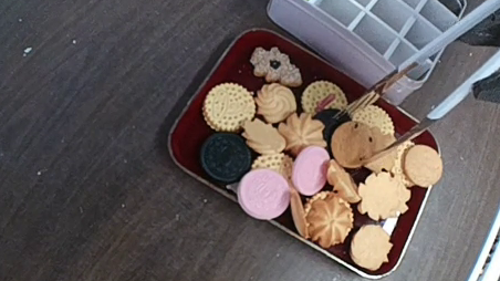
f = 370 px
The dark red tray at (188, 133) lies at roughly 33.2 cm from the camera.
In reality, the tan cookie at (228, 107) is 4.8 cm wide.
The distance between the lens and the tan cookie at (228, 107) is 33.5 cm.
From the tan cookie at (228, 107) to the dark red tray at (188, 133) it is 4.3 cm.
